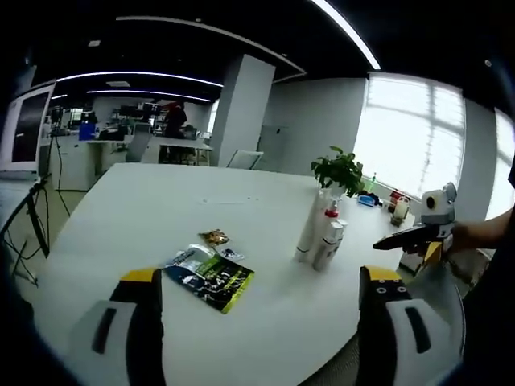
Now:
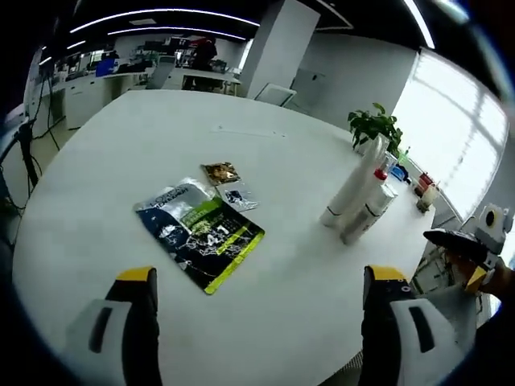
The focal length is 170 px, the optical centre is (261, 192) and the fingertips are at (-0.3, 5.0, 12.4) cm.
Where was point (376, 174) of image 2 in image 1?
[328, 214]
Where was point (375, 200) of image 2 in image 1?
[330, 233]
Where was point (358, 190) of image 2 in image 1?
[315, 230]
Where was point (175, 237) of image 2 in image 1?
[194, 282]
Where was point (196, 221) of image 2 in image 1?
[206, 271]
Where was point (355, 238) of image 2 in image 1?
[324, 264]
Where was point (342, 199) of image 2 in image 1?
[306, 239]
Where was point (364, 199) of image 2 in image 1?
[322, 235]
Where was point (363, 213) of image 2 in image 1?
[322, 245]
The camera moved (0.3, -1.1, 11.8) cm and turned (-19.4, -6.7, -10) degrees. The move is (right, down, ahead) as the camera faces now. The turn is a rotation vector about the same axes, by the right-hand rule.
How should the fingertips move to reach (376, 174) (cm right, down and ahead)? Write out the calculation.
Match in image 1: (328, 214)
Lens distortion: too large to triangulate
Estimated depth ~ 25.0 cm
Right of the camera ~ 20.6 cm
Down from the camera ~ -3.1 cm
Offset = (right, down, depth) - fingertips = (20.6, -3.1, 25.0) - (-0.3, 5.0, 12.4) = (20.9, -8.1, 12.6) cm
Between the fingers? no
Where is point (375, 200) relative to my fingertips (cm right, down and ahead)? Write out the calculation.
Match in image 1: (330, 233)
Lens distortion: too large to triangulate
Estimated depth ~ 22.1 cm
Right of the camera ~ 17.8 cm
Down from the camera ~ 1.2 cm
Offset = (right, down, depth) - fingertips = (17.8, 1.2, 22.1) - (-0.3, 5.0, 12.4) = (18.1, -3.8, 9.7) cm
Between the fingers? no
